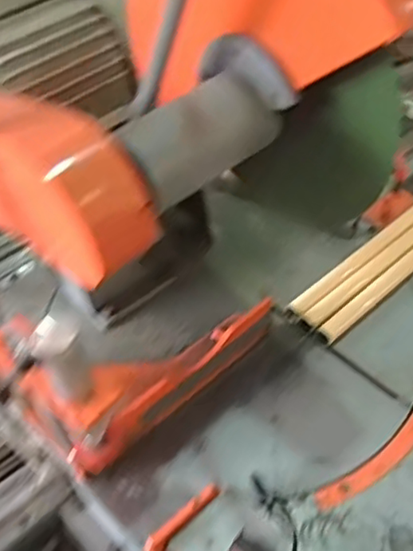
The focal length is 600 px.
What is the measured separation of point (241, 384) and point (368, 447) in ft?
0.625

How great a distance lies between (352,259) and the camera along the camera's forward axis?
3.102ft

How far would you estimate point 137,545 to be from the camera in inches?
27.44

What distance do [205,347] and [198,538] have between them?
28.3cm

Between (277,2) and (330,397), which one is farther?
(330,397)

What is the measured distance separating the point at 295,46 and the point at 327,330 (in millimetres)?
420

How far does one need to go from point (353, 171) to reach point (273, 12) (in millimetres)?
182

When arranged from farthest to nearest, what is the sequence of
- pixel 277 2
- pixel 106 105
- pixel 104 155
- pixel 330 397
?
pixel 106 105 → pixel 330 397 → pixel 277 2 → pixel 104 155

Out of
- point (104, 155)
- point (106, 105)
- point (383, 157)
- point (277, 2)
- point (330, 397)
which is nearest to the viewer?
point (104, 155)

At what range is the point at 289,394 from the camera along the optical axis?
2.666ft

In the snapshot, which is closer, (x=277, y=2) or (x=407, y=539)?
(x=277, y=2)

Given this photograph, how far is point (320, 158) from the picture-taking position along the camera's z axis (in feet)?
2.224

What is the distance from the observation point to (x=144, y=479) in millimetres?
734

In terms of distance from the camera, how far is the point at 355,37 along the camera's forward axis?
52.2 centimetres

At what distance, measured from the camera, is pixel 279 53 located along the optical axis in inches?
23.17

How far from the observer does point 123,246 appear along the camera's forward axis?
0.528m

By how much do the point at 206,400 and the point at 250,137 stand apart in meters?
0.366

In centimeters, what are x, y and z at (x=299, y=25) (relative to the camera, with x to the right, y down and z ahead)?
(8.3, -21.9, 56.1)

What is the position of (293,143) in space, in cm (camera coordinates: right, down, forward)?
(9.6, -14.2, 67.9)

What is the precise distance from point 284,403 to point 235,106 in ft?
1.295

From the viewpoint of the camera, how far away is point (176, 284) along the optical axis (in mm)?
961

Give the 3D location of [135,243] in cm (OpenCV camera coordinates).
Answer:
(-6.1, -2.6, 53.4)

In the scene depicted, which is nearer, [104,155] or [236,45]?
[104,155]
